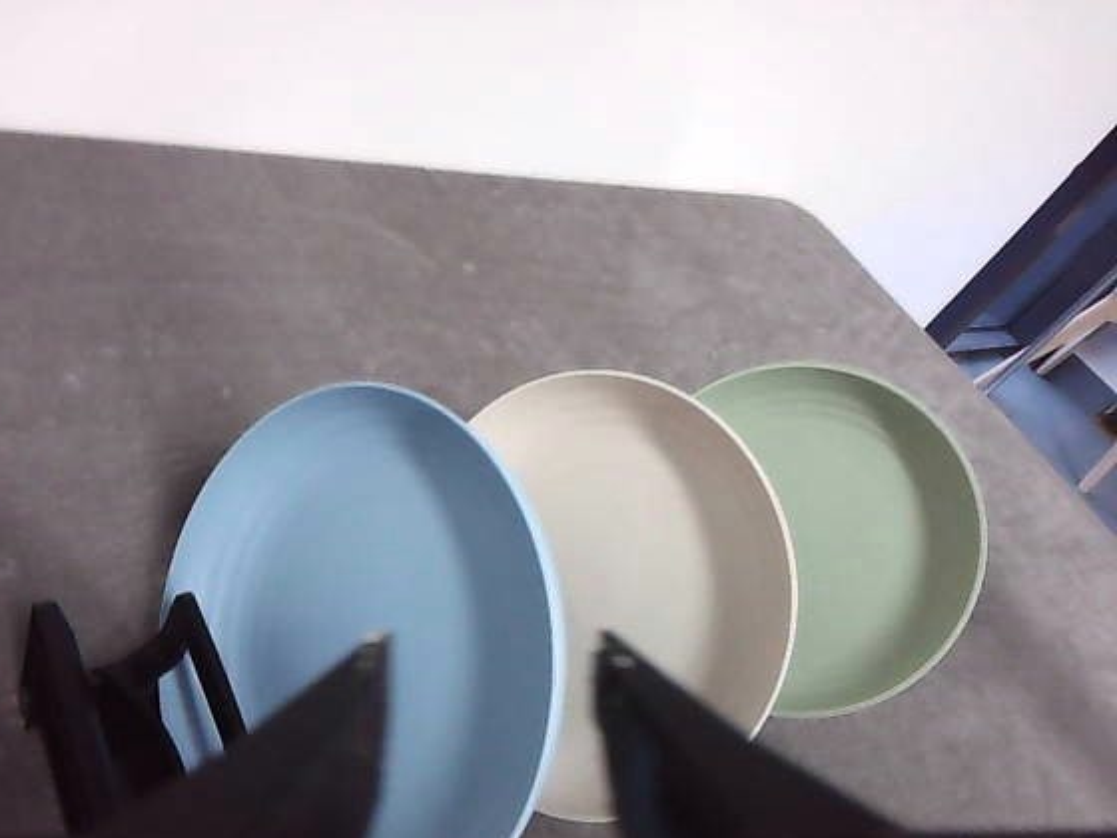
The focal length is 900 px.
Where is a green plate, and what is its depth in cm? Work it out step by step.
Location: (874, 483)
Edge pixels: (818, 366), (900, 689)
Span in the image = √((900 − 818)² + (689 − 366)²) = 333 px
Real span ≈ 17.7 cm
Distance = focal length × real span ÷ span in the image = 900 × 17.7 ÷ 333 = 47.8 cm
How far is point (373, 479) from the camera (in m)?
0.358
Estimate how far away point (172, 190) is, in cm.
63.5
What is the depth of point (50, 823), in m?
0.356
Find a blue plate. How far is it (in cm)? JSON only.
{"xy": [356, 517], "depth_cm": 36.3}
